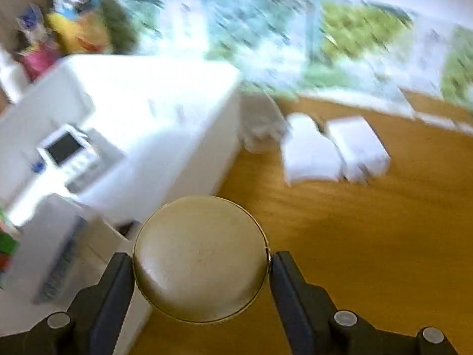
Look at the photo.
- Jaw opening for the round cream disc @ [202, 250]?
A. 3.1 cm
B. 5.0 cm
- B
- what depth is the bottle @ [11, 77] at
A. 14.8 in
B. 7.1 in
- A
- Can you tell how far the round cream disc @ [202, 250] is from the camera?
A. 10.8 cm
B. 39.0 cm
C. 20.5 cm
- A
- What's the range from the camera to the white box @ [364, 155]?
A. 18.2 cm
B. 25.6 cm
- B
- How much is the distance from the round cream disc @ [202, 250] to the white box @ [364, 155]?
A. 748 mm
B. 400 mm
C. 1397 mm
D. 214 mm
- D
